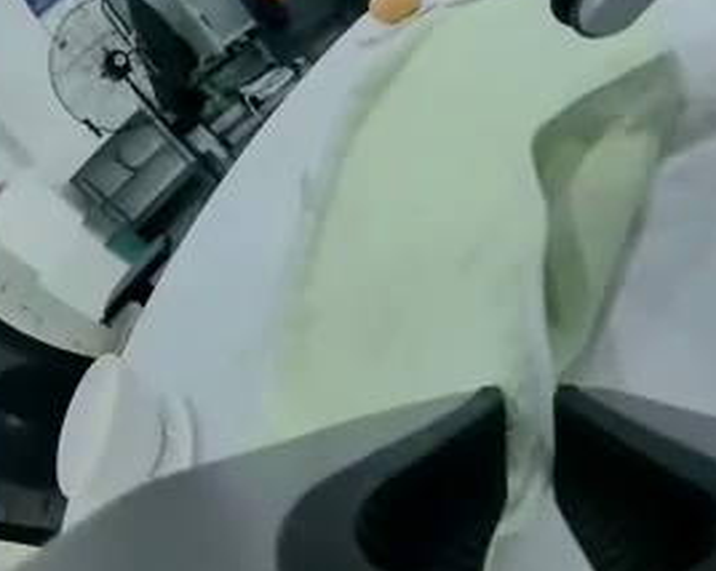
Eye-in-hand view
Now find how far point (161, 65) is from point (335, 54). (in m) 2.644 metres
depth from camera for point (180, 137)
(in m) 2.878 metres
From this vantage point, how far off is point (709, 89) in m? 0.161 metres
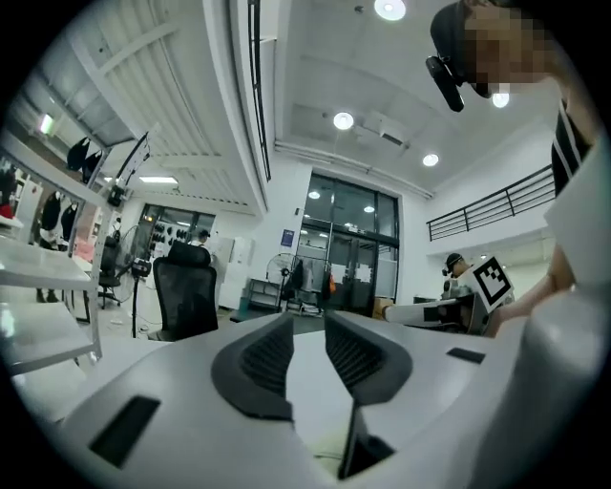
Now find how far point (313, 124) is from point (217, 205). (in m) 3.563 metres
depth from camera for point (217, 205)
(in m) 3.507 metres
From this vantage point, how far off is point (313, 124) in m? 3.411 metres
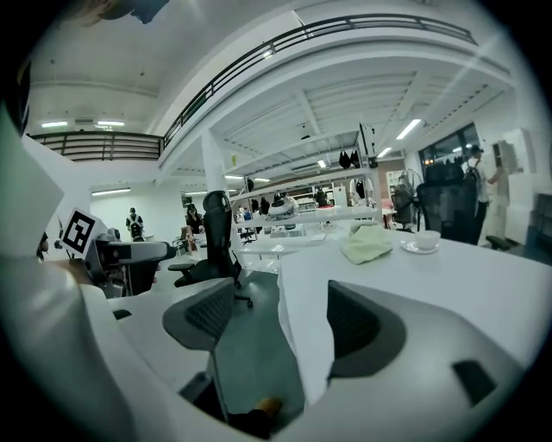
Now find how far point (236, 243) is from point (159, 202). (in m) 3.866 metres
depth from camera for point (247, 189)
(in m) 2.276 metres
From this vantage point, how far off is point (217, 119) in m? 1.521 metres
